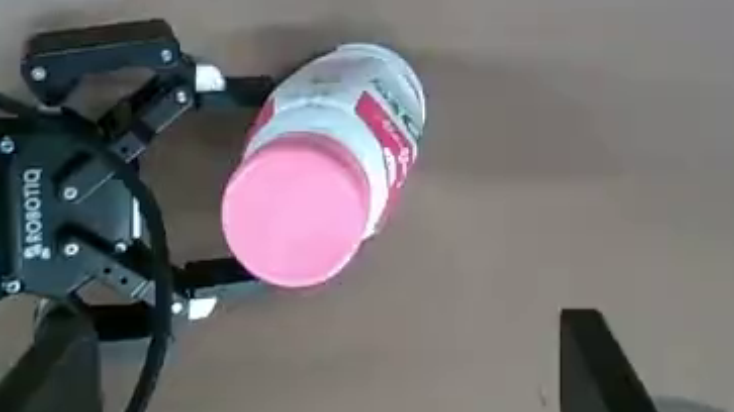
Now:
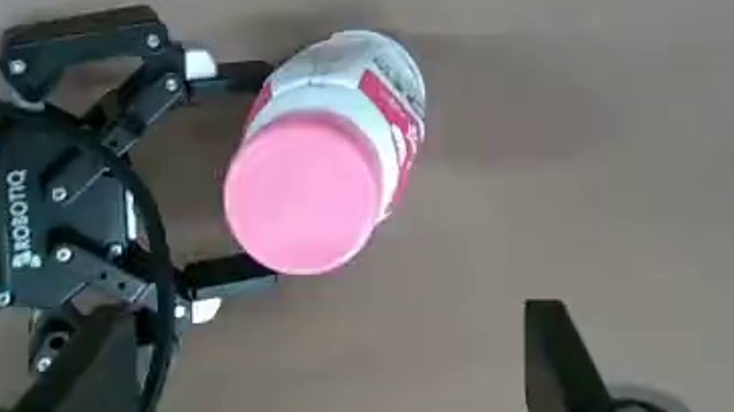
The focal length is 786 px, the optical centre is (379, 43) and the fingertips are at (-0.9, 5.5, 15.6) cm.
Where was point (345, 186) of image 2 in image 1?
[334, 205]
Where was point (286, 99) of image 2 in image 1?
[285, 120]
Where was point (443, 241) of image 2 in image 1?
[437, 251]
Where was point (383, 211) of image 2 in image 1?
[370, 228]
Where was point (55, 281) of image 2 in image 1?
[63, 273]
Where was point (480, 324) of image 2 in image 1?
[471, 332]
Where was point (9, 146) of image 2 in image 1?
[26, 146]
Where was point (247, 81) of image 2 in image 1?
[252, 96]
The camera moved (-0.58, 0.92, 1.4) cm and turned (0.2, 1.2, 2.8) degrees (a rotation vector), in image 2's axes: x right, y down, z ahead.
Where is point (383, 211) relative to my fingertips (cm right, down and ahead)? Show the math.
Same point in image 1: (370, 228)
Lens distortion: small
Corrected for the turn = (370, 228) rotated by (-0.2, -1.2, -2.8) degrees = (363, 232)
Parallax in y = 232 − 211 = 21 px
Pixels from centre = 232 − 43 = 189 px
Depth = (focal length × move down − pixels from centre × move ahead) ÷ parallax = (786 × 0.92 − 189 × 1.4) ÷ 21 = (723.12 − 264.6) ÷ 21 = 458.52 ÷ 21 = 21.8 cm
Right of the camera = (x − centre x) × depth ÷ focal length = (383 − 379) × 21.8 ÷ 786 = 0.1 cm
Down from the camera = (y − centre y) × depth ÷ focal length = (211 − 43) × 21.8 ÷ 786 = 4.7 cm
Offset = (right, down, depth) − fingertips = (0.1, 4.7, 21.8) − (-0.9, 5.5, 15.6) = (1.0, -0.8, 6.2) cm
Between the fingers? no
